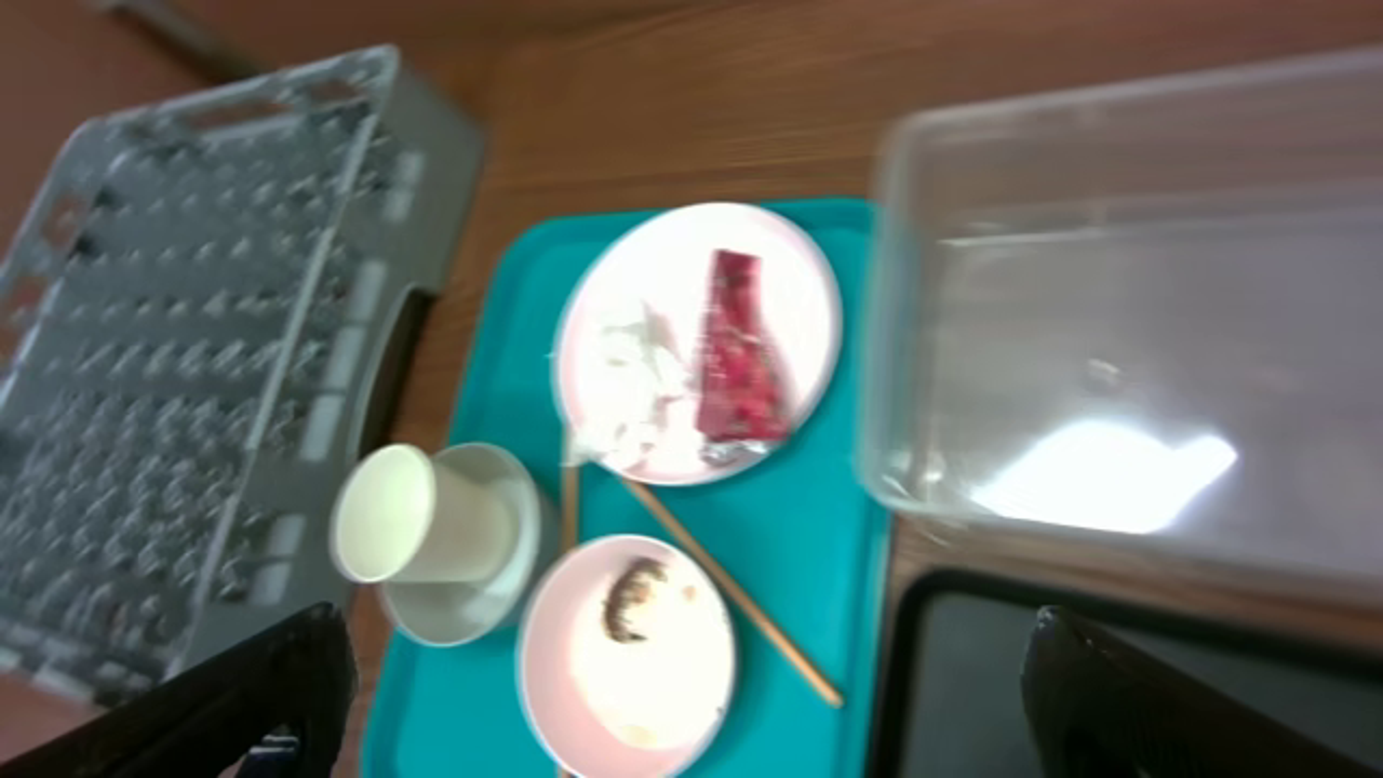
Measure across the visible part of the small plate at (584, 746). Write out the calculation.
Actual size ≈ 11.6 cm
Edge pixels: (519, 656), (733, 656)
Size in pixels = 733 - 519 = 214 px
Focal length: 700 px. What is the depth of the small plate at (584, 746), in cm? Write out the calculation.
Depth = focal length · actual size / size in pixels = 700 · 11.6 / 214 = 37.9 cm
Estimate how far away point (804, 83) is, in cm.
49.1
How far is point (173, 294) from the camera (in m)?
0.682
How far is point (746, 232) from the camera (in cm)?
43.7
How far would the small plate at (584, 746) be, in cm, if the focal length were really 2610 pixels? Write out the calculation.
Depth = focal length · actual size / size in pixels = 2610 · 11.6 / 214 = 141.5 cm
